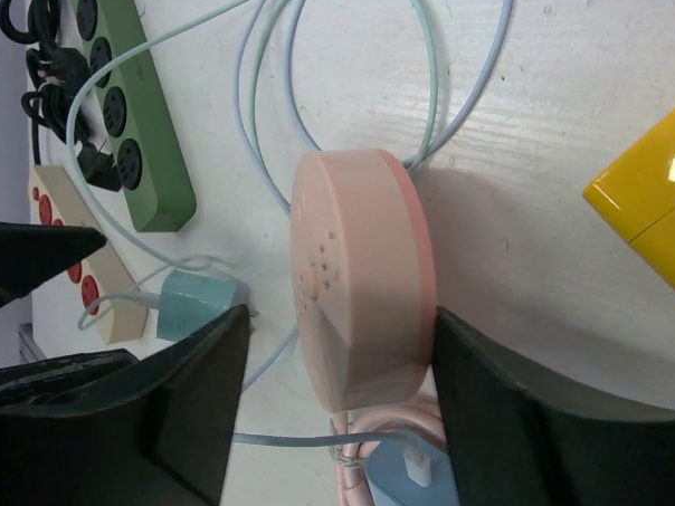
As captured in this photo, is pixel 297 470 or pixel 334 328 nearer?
pixel 334 328

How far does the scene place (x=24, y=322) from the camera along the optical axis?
671 millimetres

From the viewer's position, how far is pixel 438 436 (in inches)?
7.32

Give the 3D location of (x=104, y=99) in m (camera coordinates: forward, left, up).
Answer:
(0.339, 0.179, 0.118)

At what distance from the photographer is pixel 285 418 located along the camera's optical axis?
26.9 cm

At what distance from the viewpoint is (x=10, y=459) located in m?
0.05

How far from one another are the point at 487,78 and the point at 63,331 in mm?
585

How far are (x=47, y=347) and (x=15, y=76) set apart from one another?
1.197ft

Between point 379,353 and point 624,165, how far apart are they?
0.08 metres

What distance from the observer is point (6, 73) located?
568 millimetres

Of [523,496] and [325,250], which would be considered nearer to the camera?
[523,496]

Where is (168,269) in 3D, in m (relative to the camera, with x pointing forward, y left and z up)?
(0.353, 0.136, -0.014)

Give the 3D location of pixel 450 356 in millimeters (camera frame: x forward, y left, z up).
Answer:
(118, -31, -28)

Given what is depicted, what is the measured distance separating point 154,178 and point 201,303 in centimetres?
9.8

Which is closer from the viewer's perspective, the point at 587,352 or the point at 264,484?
the point at 587,352

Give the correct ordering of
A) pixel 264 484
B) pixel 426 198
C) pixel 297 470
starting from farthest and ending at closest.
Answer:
pixel 264 484, pixel 297 470, pixel 426 198

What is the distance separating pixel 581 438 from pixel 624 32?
14.2cm

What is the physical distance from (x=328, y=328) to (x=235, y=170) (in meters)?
0.17

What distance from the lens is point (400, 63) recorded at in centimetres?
19.6

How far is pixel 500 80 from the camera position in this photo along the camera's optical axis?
16.7 centimetres

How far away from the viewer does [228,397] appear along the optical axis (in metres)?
0.12

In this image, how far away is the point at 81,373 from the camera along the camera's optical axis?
0.563 ft

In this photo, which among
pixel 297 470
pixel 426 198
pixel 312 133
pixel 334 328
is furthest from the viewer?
pixel 297 470
